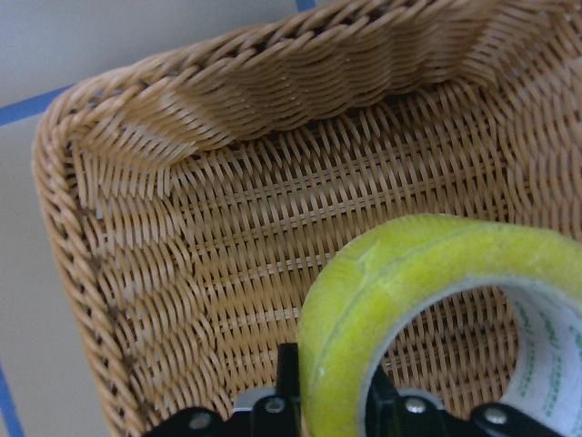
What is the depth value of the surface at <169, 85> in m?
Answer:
0.157 m.
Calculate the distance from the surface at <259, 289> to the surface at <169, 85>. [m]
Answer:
0.121 m.
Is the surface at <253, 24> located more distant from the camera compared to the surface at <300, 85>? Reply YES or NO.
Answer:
YES.
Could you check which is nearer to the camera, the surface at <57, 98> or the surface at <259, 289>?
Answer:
The surface at <57, 98>.
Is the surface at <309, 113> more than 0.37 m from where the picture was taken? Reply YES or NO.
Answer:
NO.
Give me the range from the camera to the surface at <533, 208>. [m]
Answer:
0.213 m.
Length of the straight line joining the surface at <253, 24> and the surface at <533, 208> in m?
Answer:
0.177 m.
